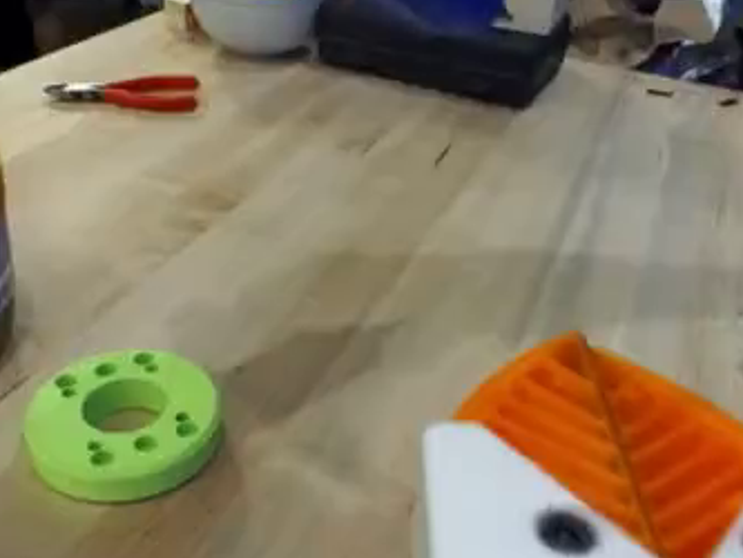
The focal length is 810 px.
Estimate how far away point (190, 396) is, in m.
0.390
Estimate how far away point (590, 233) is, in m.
0.599
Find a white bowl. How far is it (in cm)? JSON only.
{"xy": [259, 23], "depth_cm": 80.3}
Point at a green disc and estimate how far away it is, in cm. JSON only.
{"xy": [126, 414], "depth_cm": 40.0}
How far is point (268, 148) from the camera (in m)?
0.673
